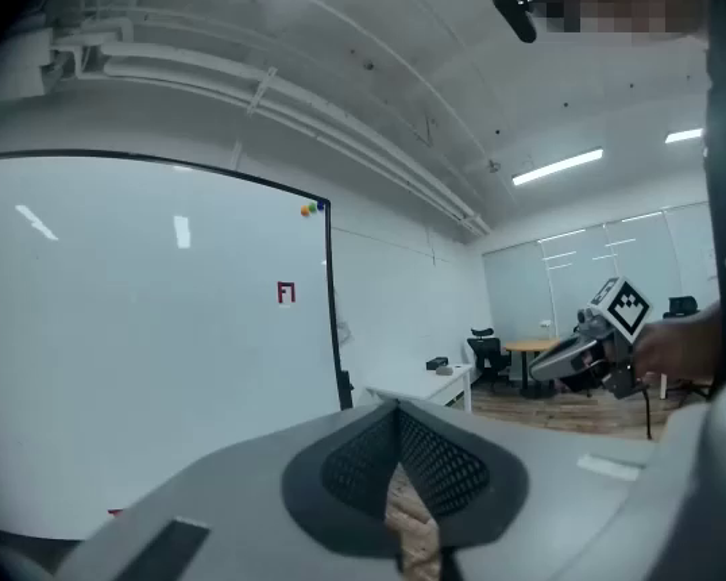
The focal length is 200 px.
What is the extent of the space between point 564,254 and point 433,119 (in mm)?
2865

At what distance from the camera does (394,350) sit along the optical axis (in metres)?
2.023

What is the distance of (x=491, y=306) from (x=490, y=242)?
3.898 feet

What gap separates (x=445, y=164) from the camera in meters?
2.380

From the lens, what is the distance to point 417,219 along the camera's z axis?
9.181 ft

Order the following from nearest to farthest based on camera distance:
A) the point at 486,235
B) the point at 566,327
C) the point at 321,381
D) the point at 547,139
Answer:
the point at 321,381 < the point at 547,139 < the point at 566,327 < the point at 486,235

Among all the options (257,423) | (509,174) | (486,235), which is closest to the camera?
(257,423)

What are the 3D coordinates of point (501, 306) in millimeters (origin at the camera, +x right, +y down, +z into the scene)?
(2390, 253, 3048)

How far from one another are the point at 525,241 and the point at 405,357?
2912 millimetres

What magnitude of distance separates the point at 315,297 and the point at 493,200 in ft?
13.474

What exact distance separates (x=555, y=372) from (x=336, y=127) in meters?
1.963

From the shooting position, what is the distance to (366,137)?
148.7 cm

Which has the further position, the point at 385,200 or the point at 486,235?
the point at 486,235

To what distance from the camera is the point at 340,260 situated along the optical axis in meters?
1.858

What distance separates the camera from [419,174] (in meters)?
2.011

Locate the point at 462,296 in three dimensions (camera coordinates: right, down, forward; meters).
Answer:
(1.641, 0.091, 3.129)

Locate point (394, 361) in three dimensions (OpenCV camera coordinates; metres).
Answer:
(0.317, 0.729, 1.992)

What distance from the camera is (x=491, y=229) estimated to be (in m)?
3.272

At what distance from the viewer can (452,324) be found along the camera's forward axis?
2.795 meters

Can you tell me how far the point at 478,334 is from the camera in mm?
2783

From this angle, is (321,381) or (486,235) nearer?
(321,381)

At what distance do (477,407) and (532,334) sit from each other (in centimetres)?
160.0

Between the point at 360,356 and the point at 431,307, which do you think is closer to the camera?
the point at 360,356
